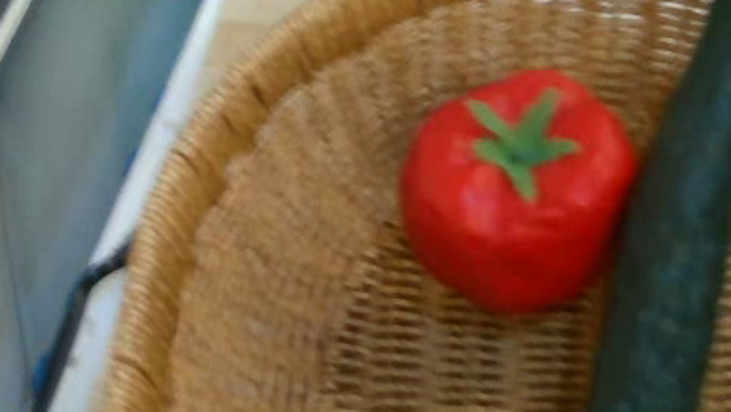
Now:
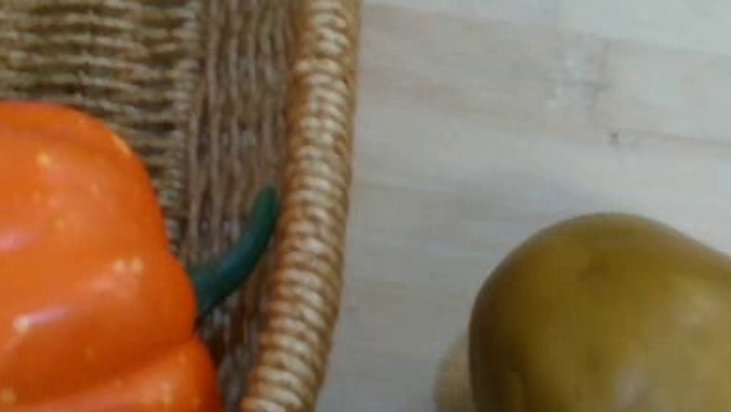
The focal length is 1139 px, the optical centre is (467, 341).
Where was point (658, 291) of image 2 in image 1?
out of view
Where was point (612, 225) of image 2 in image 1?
out of view
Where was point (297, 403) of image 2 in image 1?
out of view
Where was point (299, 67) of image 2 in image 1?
out of view
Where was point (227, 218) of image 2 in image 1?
out of view
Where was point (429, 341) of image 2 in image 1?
out of view
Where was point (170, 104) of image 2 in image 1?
out of view
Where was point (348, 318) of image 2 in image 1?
out of view
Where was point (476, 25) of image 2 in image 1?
out of view
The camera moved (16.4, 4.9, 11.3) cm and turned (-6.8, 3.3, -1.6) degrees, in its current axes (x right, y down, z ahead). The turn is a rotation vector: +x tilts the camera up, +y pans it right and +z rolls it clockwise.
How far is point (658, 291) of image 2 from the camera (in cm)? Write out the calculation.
In image 1: out of view, so can't triangulate
Depth: about 17.1 cm
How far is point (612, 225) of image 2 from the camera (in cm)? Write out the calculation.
In image 1: out of view, so can't triangulate
Depth: about 19.1 cm
